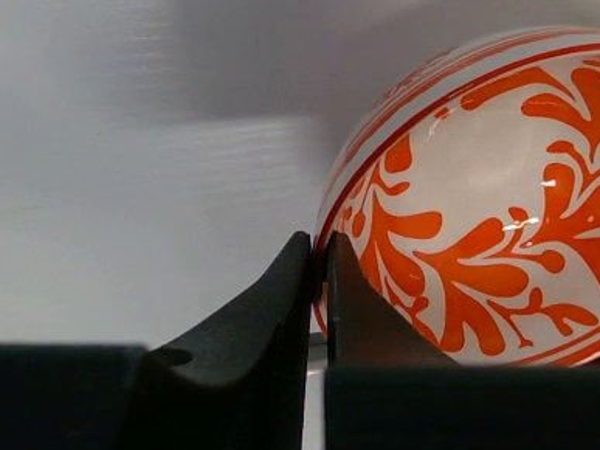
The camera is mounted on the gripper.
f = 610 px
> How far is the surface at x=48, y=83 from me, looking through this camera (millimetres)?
168 millimetres
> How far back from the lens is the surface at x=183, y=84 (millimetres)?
172 millimetres
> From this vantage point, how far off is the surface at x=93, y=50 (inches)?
6.4 inches
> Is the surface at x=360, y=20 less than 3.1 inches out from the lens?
no
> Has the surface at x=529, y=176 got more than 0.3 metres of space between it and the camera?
no
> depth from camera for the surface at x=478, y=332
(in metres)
0.193 metres
